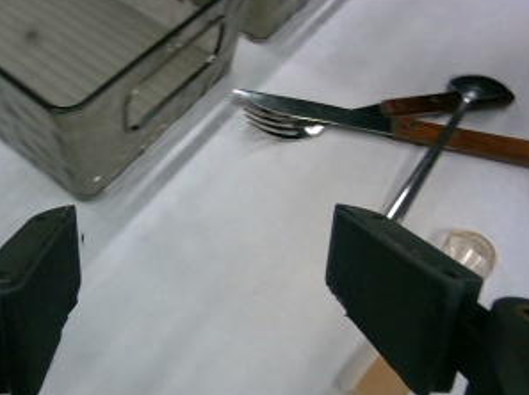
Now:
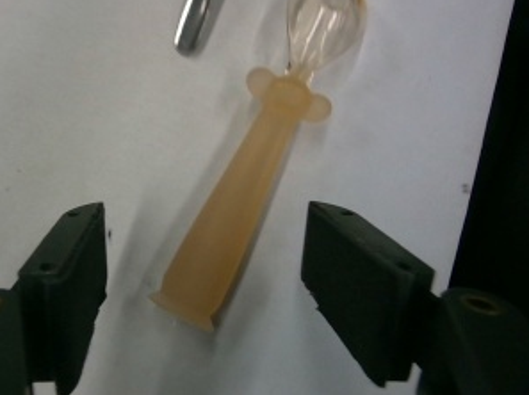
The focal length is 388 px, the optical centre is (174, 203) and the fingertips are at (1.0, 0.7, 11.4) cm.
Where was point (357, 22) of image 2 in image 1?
[491, 266]
